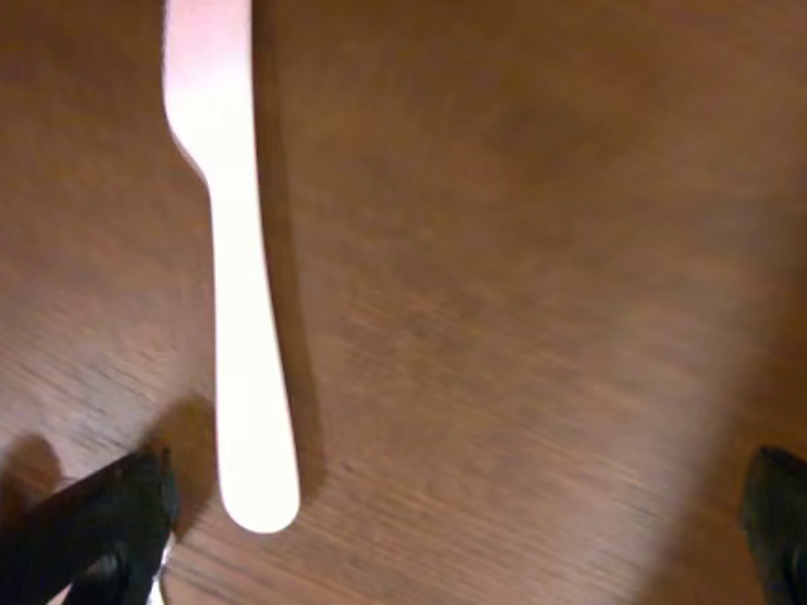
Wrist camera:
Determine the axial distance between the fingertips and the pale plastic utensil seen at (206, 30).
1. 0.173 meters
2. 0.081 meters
2. 0.081 meters
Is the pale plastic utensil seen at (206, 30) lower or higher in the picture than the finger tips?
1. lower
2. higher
2. higher
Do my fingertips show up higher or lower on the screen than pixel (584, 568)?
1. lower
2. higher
2. higher
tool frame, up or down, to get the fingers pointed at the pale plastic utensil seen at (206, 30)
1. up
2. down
1. up
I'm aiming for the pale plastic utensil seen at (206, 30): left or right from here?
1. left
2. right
1. left
